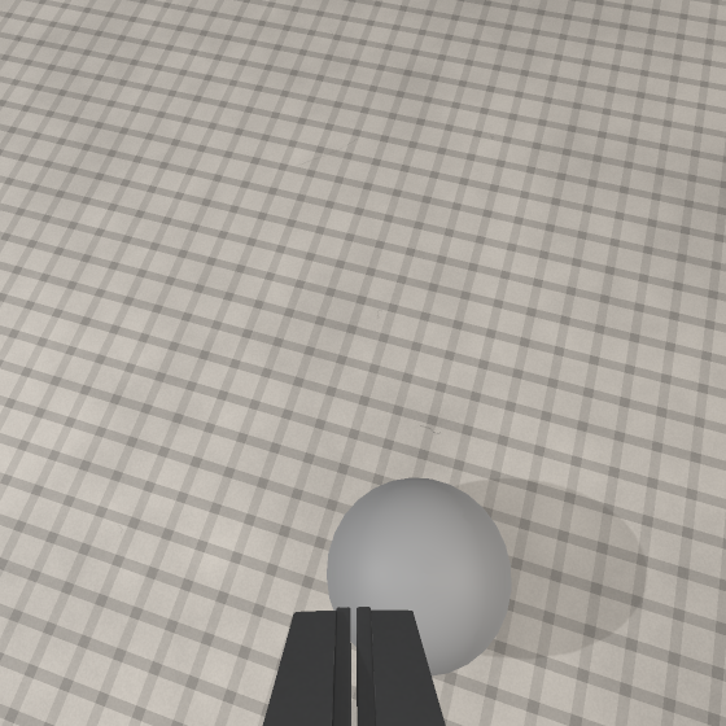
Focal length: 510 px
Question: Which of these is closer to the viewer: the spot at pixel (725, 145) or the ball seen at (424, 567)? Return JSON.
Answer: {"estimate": "ball seen at (424, 567)"}

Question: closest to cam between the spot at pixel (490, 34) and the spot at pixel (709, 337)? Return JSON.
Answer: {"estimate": "spot at pixel (709, 337)"}

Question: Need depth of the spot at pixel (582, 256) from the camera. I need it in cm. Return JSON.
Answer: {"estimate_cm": 22.2}

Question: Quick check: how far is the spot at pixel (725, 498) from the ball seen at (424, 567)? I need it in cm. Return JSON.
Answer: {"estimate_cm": 13.1}

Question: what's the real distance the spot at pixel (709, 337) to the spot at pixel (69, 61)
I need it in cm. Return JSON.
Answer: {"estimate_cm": 34.1}

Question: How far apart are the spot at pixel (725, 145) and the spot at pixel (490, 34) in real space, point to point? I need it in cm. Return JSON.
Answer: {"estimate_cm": 12.7}

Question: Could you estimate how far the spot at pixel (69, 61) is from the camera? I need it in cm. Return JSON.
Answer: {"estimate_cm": 27.1}

